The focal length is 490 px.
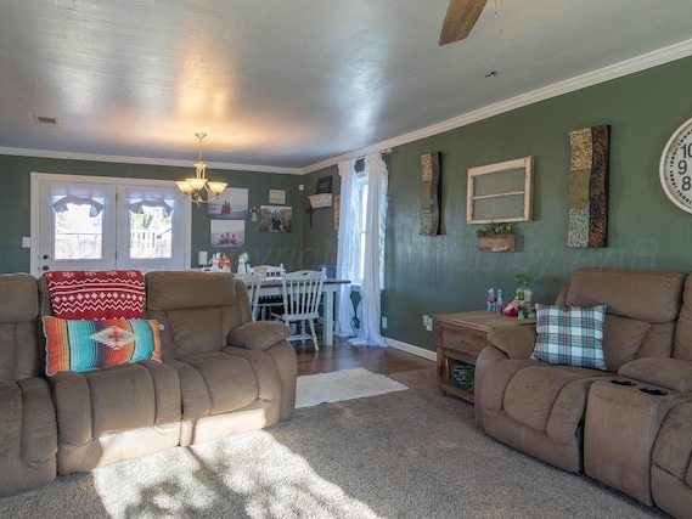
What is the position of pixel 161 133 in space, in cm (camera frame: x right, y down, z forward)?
(-194, -133, 516)

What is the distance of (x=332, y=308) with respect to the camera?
5724 millimetres

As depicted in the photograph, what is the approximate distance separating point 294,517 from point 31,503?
45.1 inches

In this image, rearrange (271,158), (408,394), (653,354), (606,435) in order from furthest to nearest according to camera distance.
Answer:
1. (271,158)
2. (408,394)
3. (653,354)
4. (606,435)

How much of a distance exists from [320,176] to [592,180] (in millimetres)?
4434

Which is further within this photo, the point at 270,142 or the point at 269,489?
the point at 270,142

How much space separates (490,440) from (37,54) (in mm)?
3592

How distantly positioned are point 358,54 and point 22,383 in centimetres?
258

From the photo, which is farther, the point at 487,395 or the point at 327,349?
the point at 327,349

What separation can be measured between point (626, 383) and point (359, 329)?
389 cm

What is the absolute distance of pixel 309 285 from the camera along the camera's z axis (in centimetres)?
539

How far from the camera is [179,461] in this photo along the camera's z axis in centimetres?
256

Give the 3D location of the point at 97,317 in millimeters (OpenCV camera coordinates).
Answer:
(-1454, 342, 2886)

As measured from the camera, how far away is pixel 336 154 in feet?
21.1

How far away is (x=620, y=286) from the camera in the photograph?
9.54ft

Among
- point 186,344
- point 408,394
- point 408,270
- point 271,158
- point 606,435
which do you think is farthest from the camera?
point 271,158

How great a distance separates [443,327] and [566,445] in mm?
1451

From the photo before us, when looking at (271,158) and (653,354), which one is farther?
(271,158)

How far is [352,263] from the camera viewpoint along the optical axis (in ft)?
20.3

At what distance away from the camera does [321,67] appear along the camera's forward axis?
3208mm

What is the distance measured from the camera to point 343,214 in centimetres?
617

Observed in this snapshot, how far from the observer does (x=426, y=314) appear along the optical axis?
501cm

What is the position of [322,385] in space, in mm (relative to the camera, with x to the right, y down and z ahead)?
(-186, 1024, 3974)
